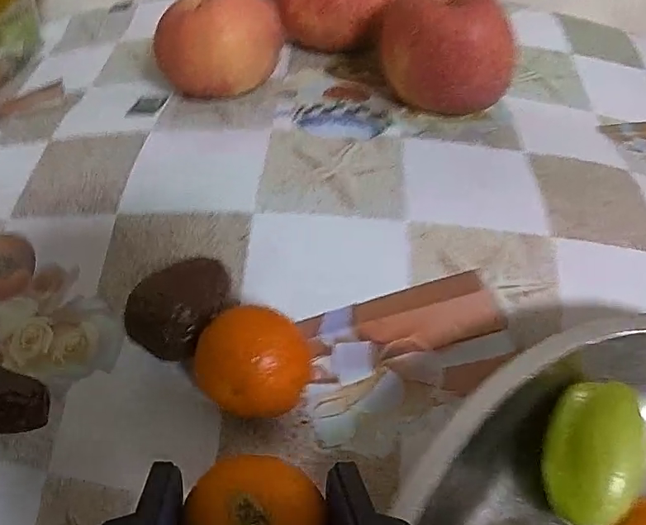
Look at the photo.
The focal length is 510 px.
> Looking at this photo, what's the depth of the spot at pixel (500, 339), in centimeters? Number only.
19.2
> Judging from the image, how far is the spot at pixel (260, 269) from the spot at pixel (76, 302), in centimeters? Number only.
8.5
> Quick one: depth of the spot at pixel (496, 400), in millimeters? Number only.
149
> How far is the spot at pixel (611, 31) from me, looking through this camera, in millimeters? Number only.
336
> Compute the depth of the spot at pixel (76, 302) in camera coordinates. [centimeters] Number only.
20.7
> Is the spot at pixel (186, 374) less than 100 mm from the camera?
No.
